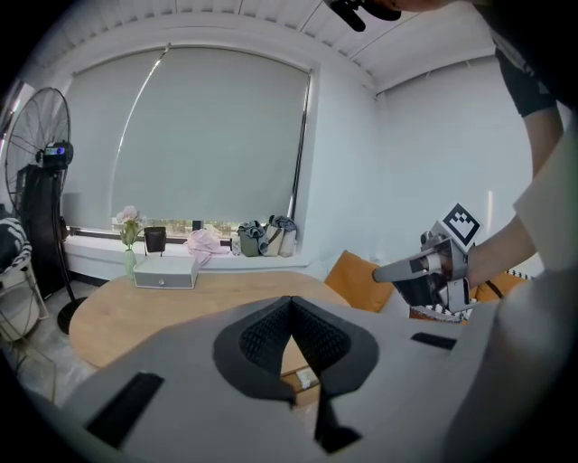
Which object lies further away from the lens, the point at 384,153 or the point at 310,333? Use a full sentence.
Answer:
As for the point at 384,153 and the point at 310,333, the farther away is the point at 384,153.
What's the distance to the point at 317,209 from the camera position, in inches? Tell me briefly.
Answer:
The depth of the point at 317,209 is 47.4in.
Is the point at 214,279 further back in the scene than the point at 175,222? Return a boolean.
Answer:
false
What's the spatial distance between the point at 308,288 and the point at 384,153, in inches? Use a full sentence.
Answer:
Going straight from the point at 308,288 to the point at 384,153 covers 74.9in.
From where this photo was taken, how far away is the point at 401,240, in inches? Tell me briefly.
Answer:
The point at 401,240 appears at a camera distance of 50.0in.
